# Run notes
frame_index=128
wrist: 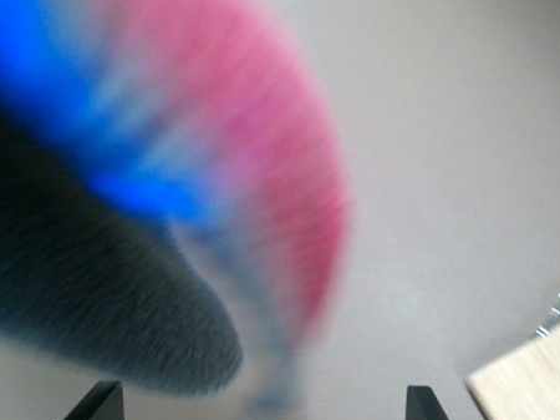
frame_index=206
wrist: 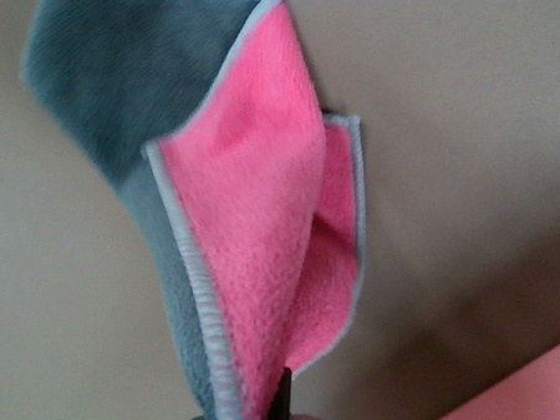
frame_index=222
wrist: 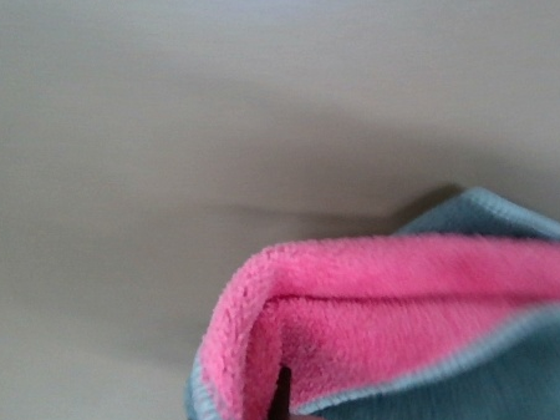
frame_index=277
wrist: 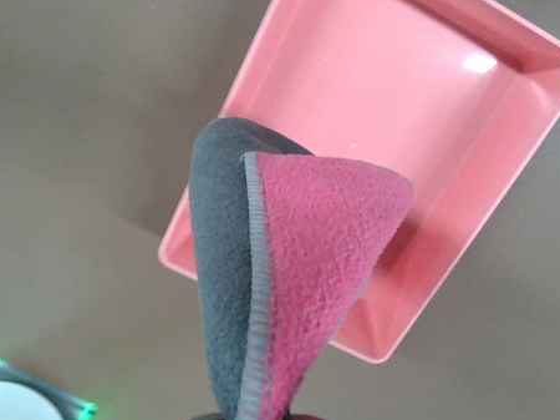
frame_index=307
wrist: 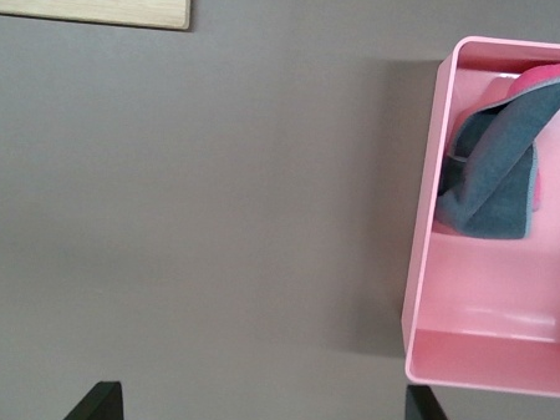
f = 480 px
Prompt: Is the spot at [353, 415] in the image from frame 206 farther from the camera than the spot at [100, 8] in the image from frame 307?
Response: no

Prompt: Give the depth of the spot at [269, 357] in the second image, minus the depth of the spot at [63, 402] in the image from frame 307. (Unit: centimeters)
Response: -50 cm

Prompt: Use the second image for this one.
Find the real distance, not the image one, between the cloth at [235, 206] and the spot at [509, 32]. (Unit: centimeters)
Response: 14 cm

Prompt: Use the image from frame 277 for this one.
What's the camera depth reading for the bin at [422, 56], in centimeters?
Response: 46 cm

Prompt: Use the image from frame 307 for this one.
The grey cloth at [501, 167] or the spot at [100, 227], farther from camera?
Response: the spot at [100, 227]

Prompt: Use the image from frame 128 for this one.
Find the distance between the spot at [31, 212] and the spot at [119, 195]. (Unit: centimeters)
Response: 3 cm

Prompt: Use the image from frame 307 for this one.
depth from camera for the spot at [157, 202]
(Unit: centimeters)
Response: 56 cm

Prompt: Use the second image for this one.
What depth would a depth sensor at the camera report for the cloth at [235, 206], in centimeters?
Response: 17 cm

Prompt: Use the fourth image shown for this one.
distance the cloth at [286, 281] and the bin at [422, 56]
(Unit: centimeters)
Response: 39 cm

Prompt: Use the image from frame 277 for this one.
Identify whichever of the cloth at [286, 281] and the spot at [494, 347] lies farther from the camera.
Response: the spot at [494, 347]

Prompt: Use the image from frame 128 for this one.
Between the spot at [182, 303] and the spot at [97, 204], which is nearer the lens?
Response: the spot at [97, 204]

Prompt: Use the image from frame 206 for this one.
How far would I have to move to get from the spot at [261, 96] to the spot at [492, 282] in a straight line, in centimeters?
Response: 15 cm

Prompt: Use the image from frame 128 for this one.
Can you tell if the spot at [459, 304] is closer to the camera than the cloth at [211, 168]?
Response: no

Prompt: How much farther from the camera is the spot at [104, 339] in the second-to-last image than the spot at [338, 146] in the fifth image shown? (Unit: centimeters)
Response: 8 cm

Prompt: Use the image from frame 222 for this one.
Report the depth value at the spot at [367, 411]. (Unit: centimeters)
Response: 18 cm

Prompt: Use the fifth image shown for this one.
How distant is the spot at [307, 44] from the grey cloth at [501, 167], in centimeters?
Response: 23 cm

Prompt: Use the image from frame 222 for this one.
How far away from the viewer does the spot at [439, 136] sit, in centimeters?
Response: 17 cm

